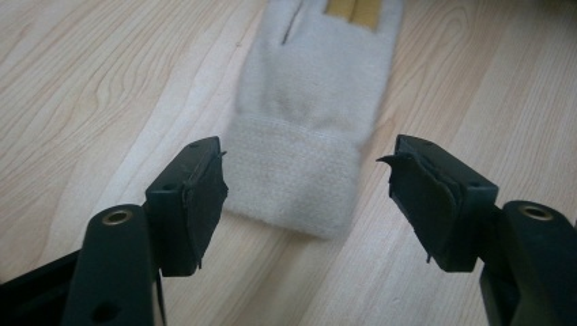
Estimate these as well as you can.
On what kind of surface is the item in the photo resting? It is resting on a light surface with a wood-grain pattern.
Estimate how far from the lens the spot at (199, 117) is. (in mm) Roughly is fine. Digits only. 180
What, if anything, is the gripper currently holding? Nothing
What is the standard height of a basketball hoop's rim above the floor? 10 feet (about 3.05 metres)
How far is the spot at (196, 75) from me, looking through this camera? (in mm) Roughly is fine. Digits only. 190
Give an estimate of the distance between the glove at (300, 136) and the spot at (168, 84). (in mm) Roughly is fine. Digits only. 94
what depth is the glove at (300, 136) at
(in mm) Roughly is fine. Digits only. 158
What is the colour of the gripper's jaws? Black
